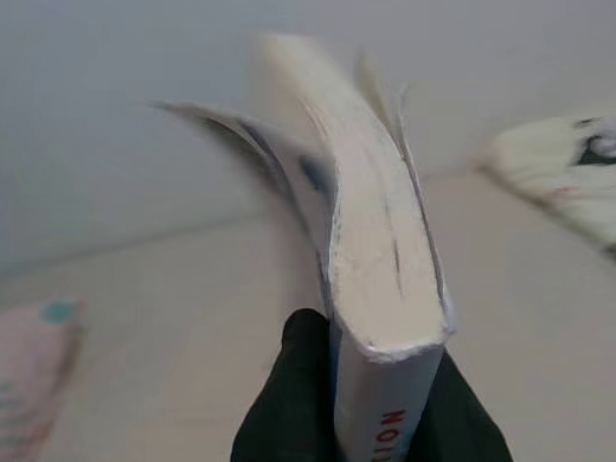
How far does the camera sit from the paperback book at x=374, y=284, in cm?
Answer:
6.5 cm
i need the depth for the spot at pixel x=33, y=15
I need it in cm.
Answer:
84.2 cm
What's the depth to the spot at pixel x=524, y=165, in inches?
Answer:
35.8 in
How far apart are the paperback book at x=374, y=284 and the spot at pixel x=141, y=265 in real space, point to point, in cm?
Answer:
92.5 cm
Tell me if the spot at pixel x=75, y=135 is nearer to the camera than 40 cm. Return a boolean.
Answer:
False
